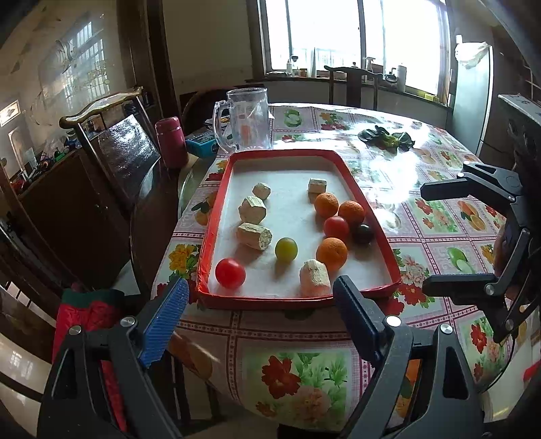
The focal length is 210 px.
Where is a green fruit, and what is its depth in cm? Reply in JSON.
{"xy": [286, 249], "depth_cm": 21.9}
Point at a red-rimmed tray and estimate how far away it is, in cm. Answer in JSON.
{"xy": [216, 216], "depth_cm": 27.0}
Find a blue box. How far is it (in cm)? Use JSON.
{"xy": [203, 144], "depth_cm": 44.4}
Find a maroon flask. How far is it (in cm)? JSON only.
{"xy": [171, 142], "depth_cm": 46.2}
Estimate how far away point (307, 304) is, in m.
0.172
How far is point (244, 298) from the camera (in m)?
0.169
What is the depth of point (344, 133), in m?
0.499
